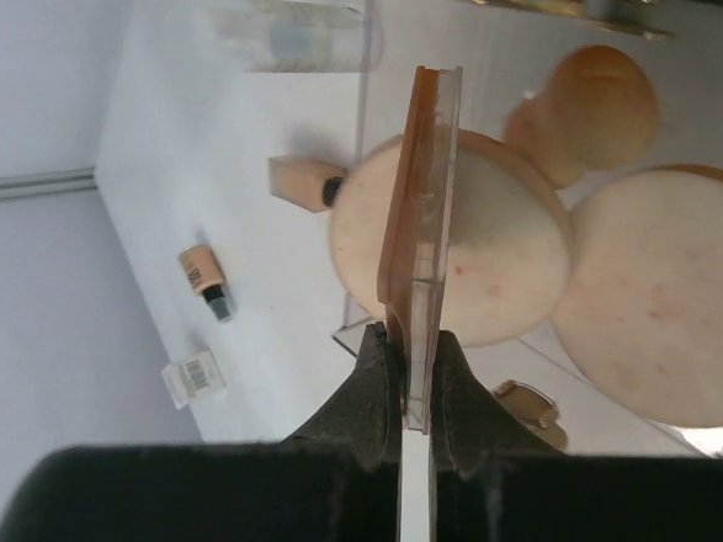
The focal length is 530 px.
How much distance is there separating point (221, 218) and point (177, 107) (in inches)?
5.42

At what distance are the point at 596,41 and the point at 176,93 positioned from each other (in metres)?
0.506

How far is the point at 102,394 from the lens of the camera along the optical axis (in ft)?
2.934

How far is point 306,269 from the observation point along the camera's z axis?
1.652ft

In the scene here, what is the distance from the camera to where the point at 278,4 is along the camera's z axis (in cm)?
31.6

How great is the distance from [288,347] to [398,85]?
314mm

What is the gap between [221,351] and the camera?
2.368ft

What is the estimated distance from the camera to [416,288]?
10.1 cm

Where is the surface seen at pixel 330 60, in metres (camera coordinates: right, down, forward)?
(-0.019, -0.133, 0.341)

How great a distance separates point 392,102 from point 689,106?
0.194 meters

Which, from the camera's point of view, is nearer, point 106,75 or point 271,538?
point 271,538

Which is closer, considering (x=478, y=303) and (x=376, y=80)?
(x=478, y=303)

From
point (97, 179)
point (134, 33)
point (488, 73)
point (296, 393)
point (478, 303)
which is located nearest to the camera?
point (478, 303)

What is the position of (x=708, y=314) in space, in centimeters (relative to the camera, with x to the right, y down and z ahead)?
(10.6, 1.3, 15.1)

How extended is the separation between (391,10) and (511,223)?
0.234 meters

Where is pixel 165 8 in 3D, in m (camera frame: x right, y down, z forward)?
(-0.206, -0.280, 0.593)

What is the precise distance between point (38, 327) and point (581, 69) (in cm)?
94.4

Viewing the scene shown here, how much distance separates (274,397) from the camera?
2.071 ft

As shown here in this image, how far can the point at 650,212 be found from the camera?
0.512 ft

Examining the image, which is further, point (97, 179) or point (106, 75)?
point (97, 179)

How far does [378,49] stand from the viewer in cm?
35.4

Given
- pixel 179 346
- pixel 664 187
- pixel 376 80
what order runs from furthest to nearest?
pixel 179 346 → pixel 376 80 → pixel 664 187

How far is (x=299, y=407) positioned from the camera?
58.5 cm
